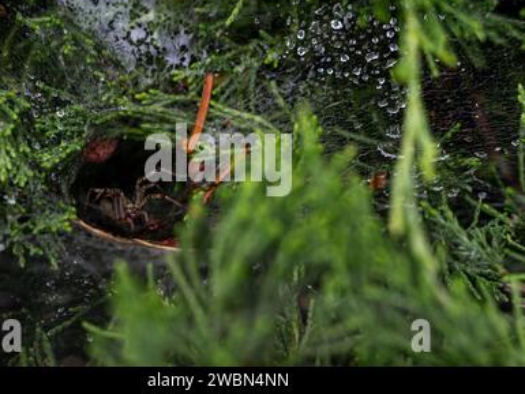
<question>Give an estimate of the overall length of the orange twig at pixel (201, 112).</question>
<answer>~2.4cm.</answer>
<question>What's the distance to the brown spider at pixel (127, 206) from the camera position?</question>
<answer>~25.6cm.</answer>
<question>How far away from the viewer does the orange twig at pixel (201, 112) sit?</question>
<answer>~24.3cm.</answer>
